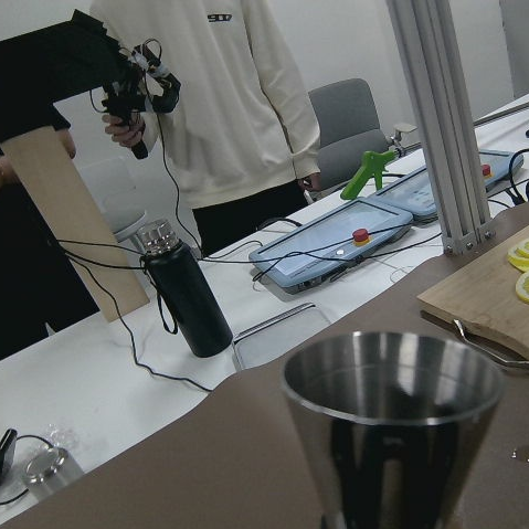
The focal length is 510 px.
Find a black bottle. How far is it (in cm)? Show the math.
Position in the image: (170, 264)
Endpoints: (148, 223), (218, 352)
Apparent span = sqrt((218 - 148)**2 + (352 - 223)**2) = 147 px
Physical span ~ 23.0 cm
Depth = focal length * physical span / apparent span = 510 * 23.0 / 147 = 79.8 cm
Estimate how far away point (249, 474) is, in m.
0.442
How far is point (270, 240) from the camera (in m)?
1.189
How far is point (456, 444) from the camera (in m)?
0.192
